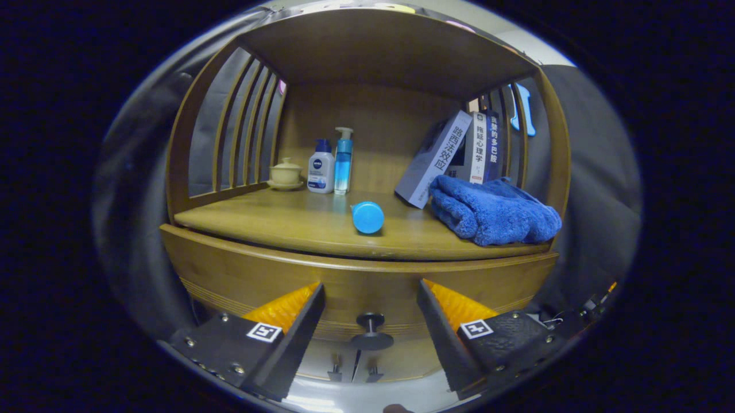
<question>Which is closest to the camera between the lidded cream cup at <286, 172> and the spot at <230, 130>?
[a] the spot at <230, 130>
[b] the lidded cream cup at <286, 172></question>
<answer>a</answer>
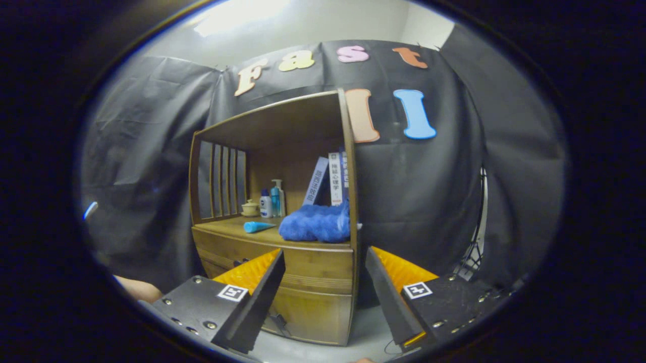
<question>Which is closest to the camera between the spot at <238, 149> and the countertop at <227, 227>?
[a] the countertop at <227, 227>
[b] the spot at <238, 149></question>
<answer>a</answer>
